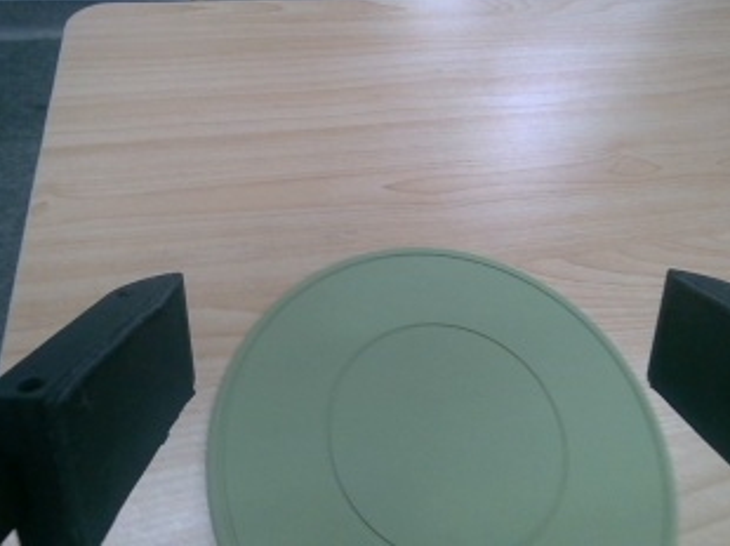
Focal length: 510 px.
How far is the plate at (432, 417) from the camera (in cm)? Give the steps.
Actual span ≈ 15.5 cm
Edge pixels: (217, 397), (641, 397)
Span in the image = 641 − 217 = 424 px
Distance from the camera = focal length × actual span ÷ span in the image = 510 × 15.5 ÷ 424 = 18.6 cm
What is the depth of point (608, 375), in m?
0.20
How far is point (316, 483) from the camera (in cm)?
16.3
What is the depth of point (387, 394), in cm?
18.3
